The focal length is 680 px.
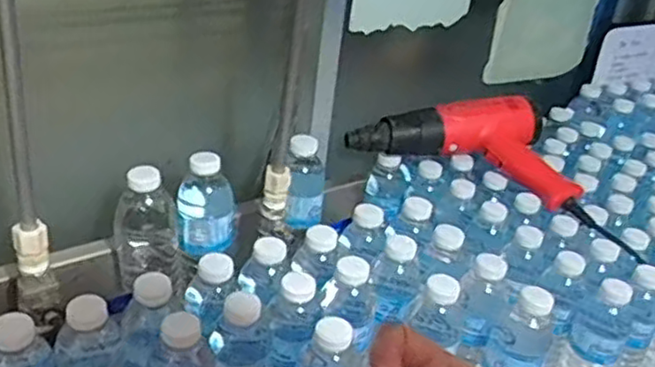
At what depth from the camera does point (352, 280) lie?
628 mm

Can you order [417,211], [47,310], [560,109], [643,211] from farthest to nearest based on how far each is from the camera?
1. [560,109]
2. [643,211]
3. [417,211]
4. [47,310]

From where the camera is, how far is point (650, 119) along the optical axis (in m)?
1.104

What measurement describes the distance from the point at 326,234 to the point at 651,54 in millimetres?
807

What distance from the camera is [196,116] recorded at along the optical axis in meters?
0.891

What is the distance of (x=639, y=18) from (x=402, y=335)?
98.6cm

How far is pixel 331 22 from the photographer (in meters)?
0.813

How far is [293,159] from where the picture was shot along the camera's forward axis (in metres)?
0.770

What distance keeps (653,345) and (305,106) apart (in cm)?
50.4

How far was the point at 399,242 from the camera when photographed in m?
0.667

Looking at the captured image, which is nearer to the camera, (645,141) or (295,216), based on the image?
(295,216)

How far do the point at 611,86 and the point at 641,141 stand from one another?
136 mm

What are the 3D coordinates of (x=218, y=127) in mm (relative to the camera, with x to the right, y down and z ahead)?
(-142, -73, 887)

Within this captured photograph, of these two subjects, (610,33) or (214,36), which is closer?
(214,36)

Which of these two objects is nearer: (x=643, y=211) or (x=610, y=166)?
(x=643, y=211)

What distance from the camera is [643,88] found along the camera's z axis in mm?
1161

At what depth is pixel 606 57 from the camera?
114.0 cm

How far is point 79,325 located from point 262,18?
23.68 inches

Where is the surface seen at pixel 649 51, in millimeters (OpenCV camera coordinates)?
(556, -228, 1179)

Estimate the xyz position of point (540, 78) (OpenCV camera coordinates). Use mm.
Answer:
(340, -168, 1086)

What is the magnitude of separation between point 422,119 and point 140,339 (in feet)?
1.507

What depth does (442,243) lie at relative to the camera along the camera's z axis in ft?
2.303

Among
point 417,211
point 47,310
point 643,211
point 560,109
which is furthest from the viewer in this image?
point 560,109
